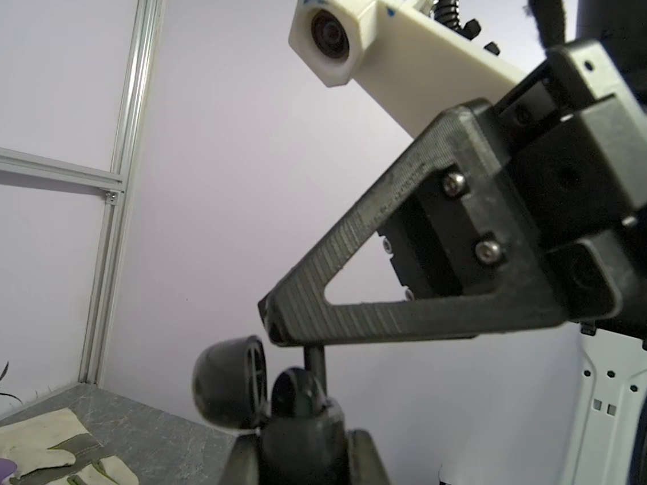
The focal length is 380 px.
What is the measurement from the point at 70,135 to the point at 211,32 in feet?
1.12

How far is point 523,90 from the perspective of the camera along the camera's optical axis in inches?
4.04

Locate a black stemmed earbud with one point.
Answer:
[312,359]

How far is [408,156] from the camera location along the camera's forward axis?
4.03 inches

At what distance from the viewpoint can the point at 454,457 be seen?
70.6cm

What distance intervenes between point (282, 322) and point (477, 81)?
90 millimetres

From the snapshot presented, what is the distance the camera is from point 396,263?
12.6 cm

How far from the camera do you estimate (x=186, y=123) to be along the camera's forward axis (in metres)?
0.78

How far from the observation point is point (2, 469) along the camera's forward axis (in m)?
0.45

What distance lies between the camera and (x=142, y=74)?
78.2 centimetres

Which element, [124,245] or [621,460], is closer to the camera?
[621,460]

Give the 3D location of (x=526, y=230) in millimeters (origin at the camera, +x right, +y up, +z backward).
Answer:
(50, 3, -100)

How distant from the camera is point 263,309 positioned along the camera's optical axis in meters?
0.10

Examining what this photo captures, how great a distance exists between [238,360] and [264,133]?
2.335 feet

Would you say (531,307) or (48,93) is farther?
(48,93)

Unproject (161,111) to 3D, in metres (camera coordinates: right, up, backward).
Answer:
(-0.349, 0.263, -0.794)

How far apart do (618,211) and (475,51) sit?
0.06m
